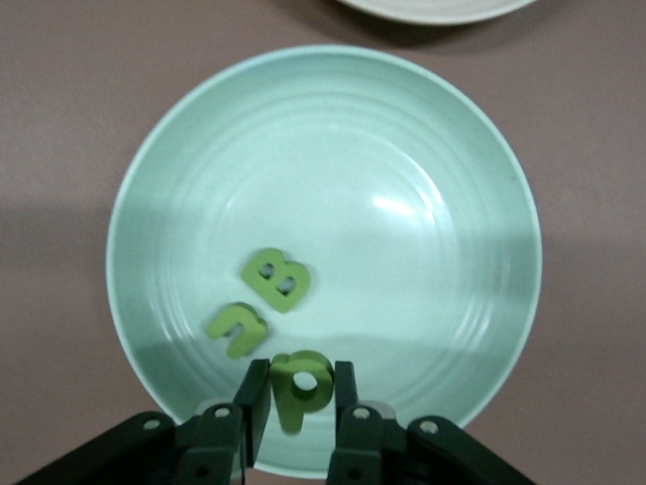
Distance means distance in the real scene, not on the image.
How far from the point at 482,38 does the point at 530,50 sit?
26 millimetres

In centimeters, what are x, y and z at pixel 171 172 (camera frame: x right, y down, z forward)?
(-7.0, -3.4, 17.6)

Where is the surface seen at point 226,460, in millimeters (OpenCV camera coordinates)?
(-24, 51, 93)

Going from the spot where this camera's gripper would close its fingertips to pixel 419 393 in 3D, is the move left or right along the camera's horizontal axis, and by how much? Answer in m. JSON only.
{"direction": "right", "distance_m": 0.058}

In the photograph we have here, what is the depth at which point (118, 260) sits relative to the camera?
0.555ft

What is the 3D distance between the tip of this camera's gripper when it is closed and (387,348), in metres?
0.057

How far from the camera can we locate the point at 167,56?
0.610ft

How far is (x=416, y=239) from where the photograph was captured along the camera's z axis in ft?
0.647

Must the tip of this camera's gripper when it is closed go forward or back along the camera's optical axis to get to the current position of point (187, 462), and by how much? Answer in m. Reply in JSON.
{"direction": "back", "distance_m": 0.072}

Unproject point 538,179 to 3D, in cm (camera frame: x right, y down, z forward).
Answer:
(11.2, -3.6, 20.5)

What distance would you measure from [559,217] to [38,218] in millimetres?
266

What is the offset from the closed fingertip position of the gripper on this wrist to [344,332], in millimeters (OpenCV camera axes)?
(20, -19, 35)

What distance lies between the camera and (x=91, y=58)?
18.3 cm

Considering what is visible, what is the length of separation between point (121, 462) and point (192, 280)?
101mm

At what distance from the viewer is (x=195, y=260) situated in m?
0.190

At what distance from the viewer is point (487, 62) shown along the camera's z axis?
0.196 meters

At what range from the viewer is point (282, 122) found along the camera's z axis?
0.603 feet

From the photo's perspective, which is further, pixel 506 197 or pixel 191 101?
pixel 506 197

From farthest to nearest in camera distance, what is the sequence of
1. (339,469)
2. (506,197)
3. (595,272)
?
(595,272) > (506,197) > (339,469)

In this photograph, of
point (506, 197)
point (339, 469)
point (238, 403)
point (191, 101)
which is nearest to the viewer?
point (339, 469)

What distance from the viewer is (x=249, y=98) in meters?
0.174

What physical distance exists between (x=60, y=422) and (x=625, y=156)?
32.7 cm

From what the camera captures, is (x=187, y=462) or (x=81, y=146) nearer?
(x=187, y=462)

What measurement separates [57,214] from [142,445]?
0.137 meters

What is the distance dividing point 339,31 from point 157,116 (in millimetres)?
98

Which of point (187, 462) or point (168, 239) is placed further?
point (168, 239)

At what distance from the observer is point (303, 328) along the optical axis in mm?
197
